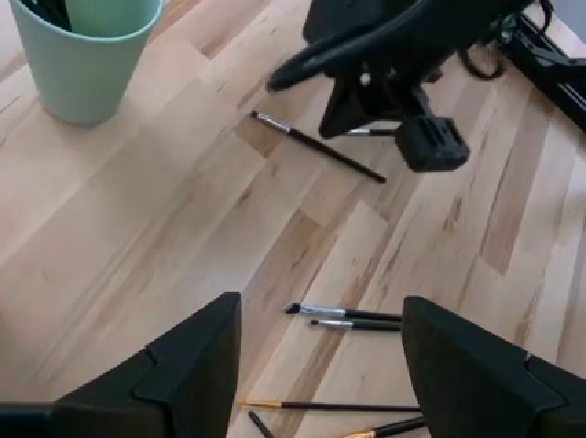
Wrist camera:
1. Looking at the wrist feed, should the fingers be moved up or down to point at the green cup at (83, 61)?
Up
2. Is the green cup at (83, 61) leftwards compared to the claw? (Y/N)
Y
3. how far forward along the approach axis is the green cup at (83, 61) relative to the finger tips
171 millimetres
